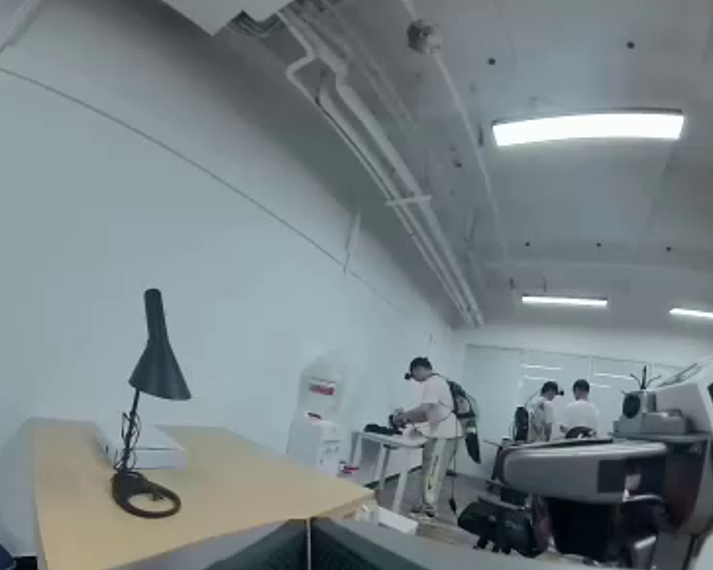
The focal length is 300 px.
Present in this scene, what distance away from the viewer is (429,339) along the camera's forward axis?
4418 millimetres

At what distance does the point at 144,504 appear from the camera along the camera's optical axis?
0.43 metres

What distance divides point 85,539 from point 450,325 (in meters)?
5.68

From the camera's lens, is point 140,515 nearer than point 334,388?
Yes

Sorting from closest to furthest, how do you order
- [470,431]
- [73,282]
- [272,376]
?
[73,282] → [272,376] → [470,431]

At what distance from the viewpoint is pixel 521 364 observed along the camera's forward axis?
4.79m

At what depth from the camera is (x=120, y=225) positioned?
1.12 m

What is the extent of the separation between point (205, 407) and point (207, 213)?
1.08m

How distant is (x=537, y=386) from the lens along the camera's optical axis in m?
4.53

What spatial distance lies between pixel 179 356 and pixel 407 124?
2442 millimetres

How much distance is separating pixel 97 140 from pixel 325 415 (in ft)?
6.80

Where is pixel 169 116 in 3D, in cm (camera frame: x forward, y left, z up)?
(136.8, 92.9, 96.0)

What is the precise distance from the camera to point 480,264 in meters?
4.83

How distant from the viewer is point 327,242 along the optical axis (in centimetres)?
243.3

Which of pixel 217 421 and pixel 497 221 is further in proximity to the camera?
pixel 497 221

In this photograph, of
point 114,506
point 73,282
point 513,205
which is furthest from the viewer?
point 513,205

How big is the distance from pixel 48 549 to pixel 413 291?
12.960 ft

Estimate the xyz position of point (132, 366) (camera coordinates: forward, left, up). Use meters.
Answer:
(1.076, 1.020, -0.327)

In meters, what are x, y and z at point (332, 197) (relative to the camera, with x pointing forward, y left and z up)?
(2.556, 0.185, 0.741)

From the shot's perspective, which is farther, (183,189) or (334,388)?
(334,388)

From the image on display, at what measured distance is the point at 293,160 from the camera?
7.150 ft

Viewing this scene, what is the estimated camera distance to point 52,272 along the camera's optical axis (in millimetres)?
840

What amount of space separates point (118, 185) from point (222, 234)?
0.61 m
